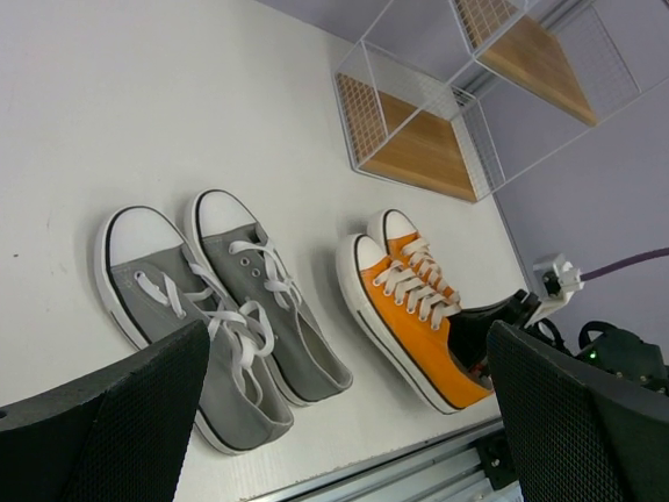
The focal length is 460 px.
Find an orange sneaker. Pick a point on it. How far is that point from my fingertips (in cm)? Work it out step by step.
Where the fingertips would meet: at (347, 335), depth: about 14.9 cm
Orange sneaker: at (401, 312), depth: about 52.3 cm
Ahead = object depth - fingertip depth = 52.3 - 14.9 = 37.4 cm
Right of the fingertips: about 5.3 cm
Down from the fingertips: about 1.9 cm
Total distance = sqrt(ahead^2 + right^2 + down^2) = sqrt(37.4^2 + 5.3^2 + 1.9^2) = 37.8 cm
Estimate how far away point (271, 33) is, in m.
0.707
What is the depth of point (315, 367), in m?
0.439
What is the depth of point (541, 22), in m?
0.935
